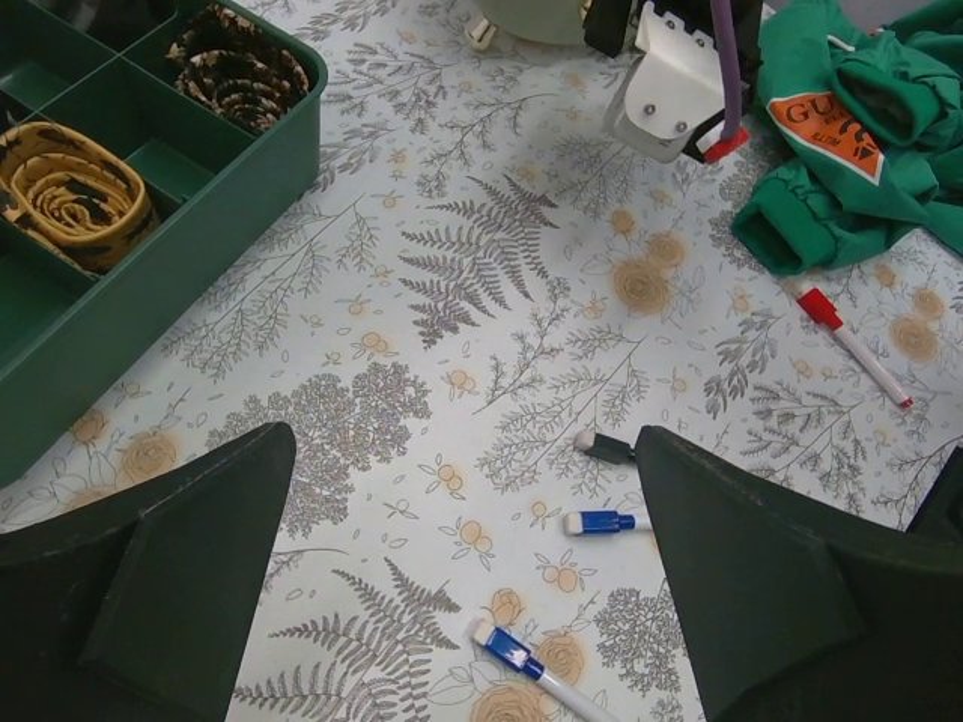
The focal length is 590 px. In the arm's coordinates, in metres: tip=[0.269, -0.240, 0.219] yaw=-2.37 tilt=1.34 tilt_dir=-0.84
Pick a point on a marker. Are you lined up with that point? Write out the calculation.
Marker: at (489, 638)
Where the gripper would land if it went straight down: (404, 556)
Error right in the image ≈ 0.046 m
Error up in the image ≈ -0.042 m
Image right, in the arm's axes = (cos(yaw), sin(yaw)) = (cos(-2.37), sin(-2.37)) = (-0.717, -0.697)
Image up, in the arm's axes = (-sin(yaw), cos(yaw)) = (0.697, -0.717)
Move = error right × image right + error up × image up = 0.046 × (-0.717, -0.697) + (-0.042) × (0.697, -0.717) = (-0.062, -0.002) m
New position = tip + move = (0.269, -0.240) + (-0.062, -0.002) = (0.207, -0.242) m
Distance to move = √((-0.062)² + (-0.002)²) = 0.062 m
Lined up (within 0.02 m)? 0.062 ≥ 0.02, so no
